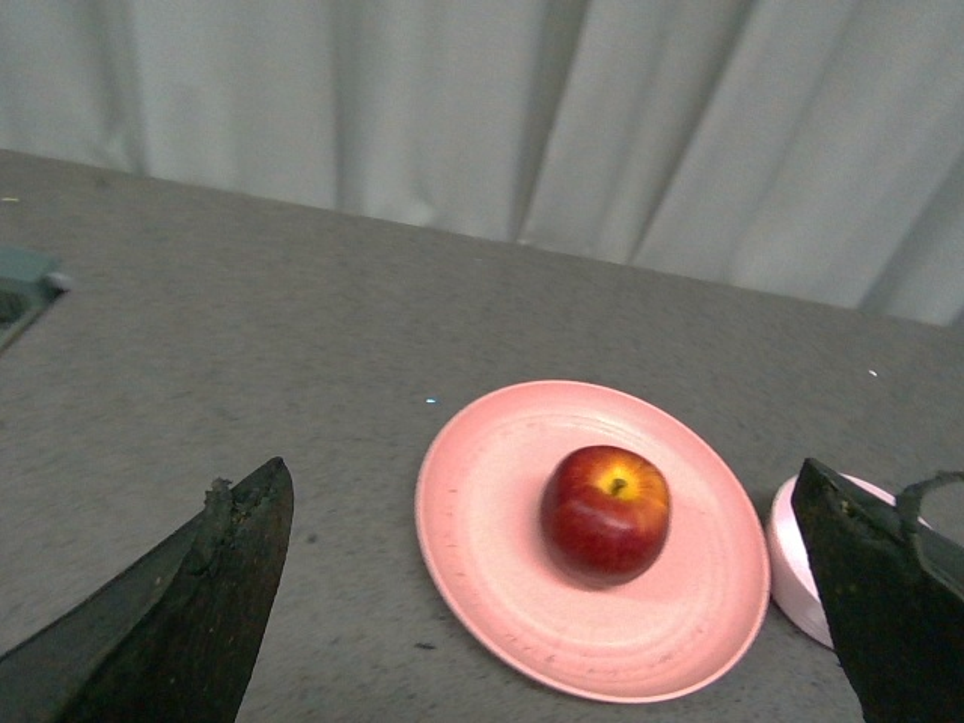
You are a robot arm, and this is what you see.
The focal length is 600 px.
Please state where the apple is relative to the camera as three numbers (x, y, z) in centimeters, using axes x right, y down, z forward.

(6.8, 7.8, 33.2)

